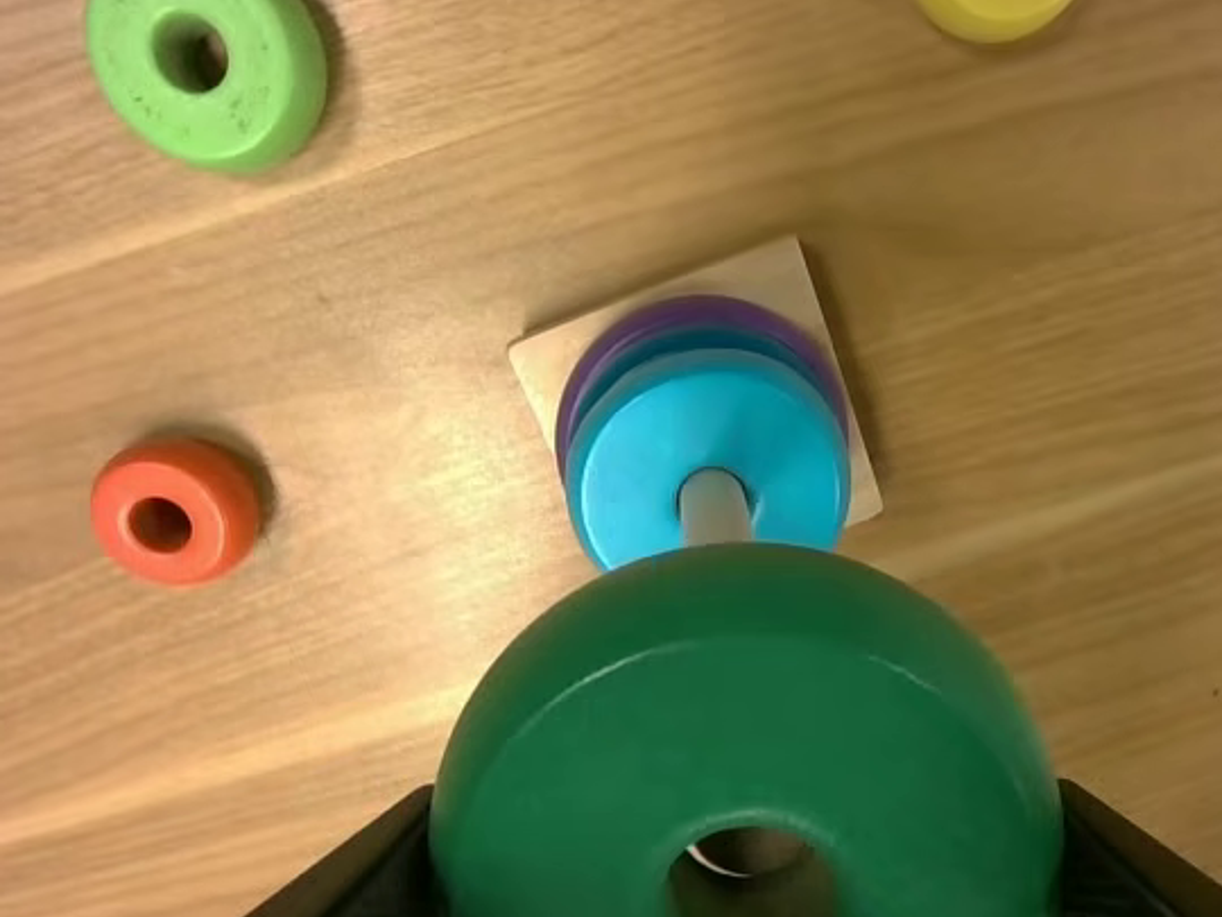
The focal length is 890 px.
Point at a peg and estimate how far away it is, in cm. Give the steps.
Location: (713, 515)
Endpoints: (680, 510), (748, 503)
Size in the image = sqrt((748 - 680)^2 + (510 - 503)^2) = 68 px
Actual size ≈ 1.4 cm
Distance from the camera = focal length * actual size / size in the image = 890 * 1.4 / 68 = 18.3 cm
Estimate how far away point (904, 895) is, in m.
0.075
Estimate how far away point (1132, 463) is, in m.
0.281
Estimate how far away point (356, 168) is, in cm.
23.8
